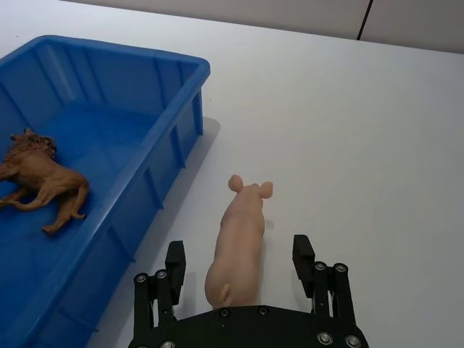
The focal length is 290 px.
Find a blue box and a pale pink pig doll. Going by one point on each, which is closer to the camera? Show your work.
Blue box: pixel (131, 53), depth ≈ 26.1 cm
Pale pink pig doll: pixel (238, 243), depth ≈ 16.2 cm
Comparison: 16.2 < 26.1
Closer: pale pink pig doll
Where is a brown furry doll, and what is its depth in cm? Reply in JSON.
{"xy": [40, 177], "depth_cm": 21.8}
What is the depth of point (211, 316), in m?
0.110
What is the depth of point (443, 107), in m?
0.326
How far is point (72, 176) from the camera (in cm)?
22.6
